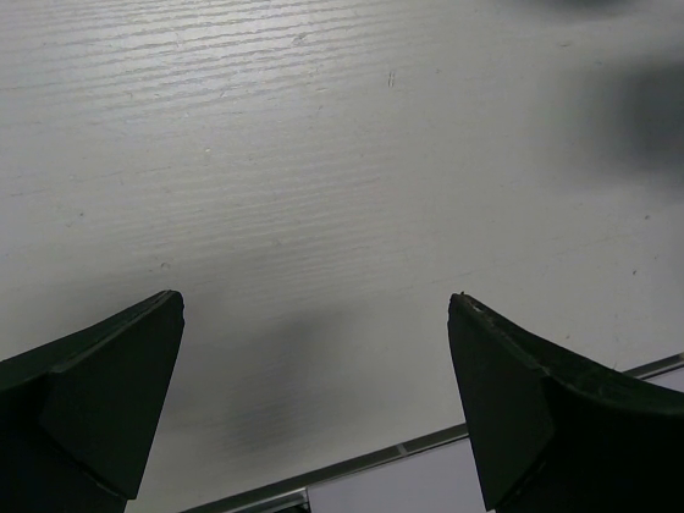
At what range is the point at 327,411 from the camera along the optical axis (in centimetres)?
26.6

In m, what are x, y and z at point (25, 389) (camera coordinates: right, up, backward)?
(-0.050, -0.021, -0.074)

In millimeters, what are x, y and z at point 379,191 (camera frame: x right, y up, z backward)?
(19, 34, -248)

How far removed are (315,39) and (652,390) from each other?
201 millimetres

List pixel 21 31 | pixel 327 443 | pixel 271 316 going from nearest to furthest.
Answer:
pixel 21 31 → pixel 271 316 → pixel 327 443

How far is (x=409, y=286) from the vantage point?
0.26 m

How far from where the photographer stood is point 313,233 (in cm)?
24.3

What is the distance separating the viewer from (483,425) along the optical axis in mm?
116

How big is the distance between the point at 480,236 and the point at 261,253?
0.12m

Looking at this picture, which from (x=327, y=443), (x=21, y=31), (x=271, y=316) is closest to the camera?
(x=21, y=31)

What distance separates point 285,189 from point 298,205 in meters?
0.01

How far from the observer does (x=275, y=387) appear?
0.26m

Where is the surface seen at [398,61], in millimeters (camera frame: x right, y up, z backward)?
(28, 97, -237)

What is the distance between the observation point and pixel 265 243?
237 millimetres

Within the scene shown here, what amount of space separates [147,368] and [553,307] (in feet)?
0.81

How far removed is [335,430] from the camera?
0.27 meters

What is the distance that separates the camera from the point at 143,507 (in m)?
0.25

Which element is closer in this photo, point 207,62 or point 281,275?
point 207,62

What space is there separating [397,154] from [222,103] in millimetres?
90

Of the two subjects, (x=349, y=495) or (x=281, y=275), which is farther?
(x=349, y=495)

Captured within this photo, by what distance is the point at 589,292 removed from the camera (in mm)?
299

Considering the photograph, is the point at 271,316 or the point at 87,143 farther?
the point at 271,316

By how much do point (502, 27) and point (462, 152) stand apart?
6.7 centimetres
